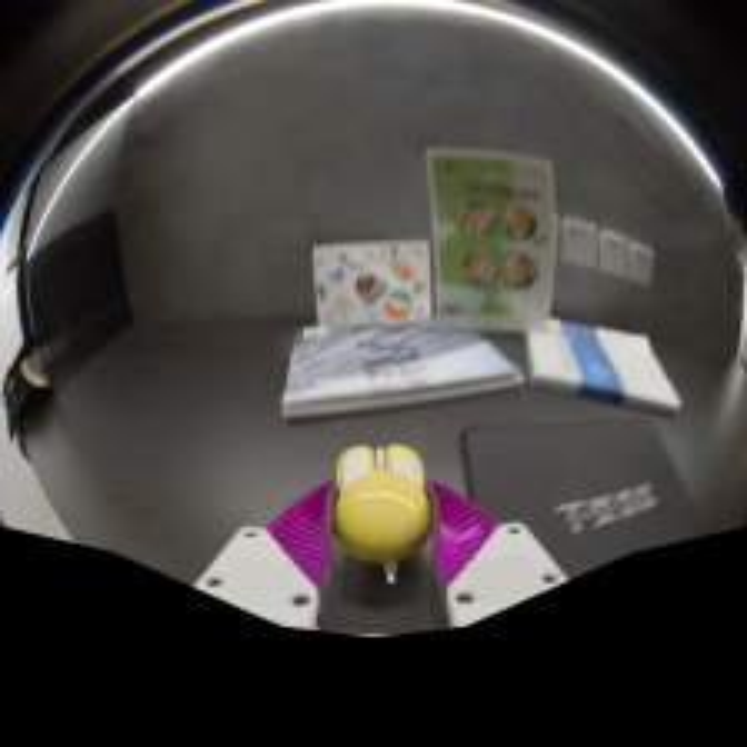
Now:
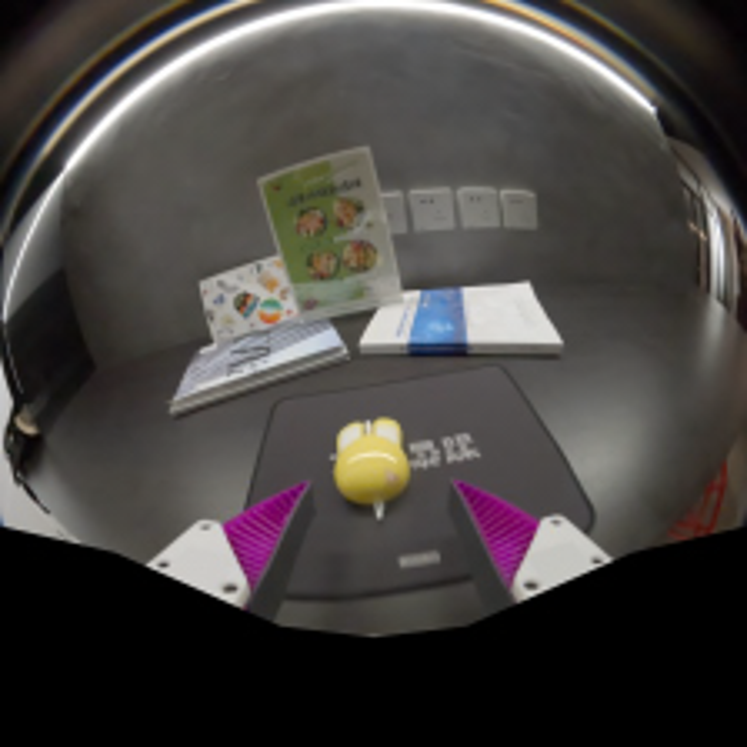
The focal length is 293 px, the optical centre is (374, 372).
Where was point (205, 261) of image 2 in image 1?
[320, 226]
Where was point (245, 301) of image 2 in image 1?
[369, 285]
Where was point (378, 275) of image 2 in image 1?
[531, 296]
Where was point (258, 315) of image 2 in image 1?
[383, 305]
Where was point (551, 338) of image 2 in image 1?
[673, 399]
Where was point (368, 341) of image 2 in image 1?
[543, 372]
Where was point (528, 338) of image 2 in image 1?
[662, 397]
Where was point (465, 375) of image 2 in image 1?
[628, 425]
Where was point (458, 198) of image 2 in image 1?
[601, 240]
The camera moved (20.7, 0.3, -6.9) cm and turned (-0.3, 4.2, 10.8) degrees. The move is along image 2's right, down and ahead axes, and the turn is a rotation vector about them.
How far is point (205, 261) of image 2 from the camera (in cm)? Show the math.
Match in image 1: (320, 226)
Lens distortion: too large to triangulate
Estimated depth ≈ 56.9 cm
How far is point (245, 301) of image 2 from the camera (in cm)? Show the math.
Match in image 1: (369, 285)
Lens distortion: too large to triangulate
Estimated depth ≈ 58.2 cm
